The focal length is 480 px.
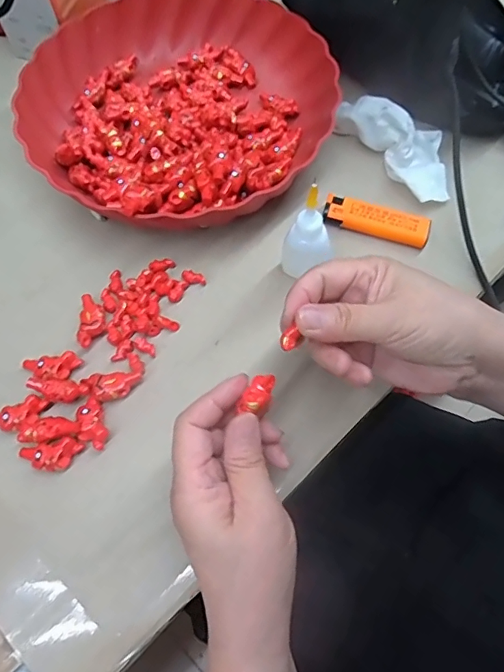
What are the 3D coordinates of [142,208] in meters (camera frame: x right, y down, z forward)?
(-0.073, -0.085, 0.319)

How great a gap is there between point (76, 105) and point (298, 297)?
29.4 cm

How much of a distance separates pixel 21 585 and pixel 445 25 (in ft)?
1.533

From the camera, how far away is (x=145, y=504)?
29.5 centimetres

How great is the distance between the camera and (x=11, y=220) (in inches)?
14.89

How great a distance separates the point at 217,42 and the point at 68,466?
1.279ft

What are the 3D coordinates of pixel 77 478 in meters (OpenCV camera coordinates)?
(-0.107, 0.087, 0.293)

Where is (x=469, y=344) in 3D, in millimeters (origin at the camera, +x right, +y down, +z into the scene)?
(116, 5, 252)

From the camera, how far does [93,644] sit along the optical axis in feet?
0.860

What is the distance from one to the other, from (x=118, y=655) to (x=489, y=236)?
372mm

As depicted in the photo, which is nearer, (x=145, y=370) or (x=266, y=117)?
(x=145, y=370)

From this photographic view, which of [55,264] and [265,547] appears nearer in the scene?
[265,547]

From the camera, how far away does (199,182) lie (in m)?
0.330

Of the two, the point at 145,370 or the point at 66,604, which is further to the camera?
the point at 145,370

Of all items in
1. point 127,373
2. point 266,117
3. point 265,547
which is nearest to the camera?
point 265,547

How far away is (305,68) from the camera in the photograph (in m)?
0.402

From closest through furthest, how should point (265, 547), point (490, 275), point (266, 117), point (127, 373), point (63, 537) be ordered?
point (265, 547)
point (63, 537)
point (127, 373)
point (490, 275)
point (266, 117)

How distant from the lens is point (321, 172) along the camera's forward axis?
1.304 feet

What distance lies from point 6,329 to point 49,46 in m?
0.241

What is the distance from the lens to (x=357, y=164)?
39.8cm

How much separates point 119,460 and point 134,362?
64mm

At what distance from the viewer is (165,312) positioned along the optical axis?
0.342 metres

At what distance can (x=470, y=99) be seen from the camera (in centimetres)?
39.3
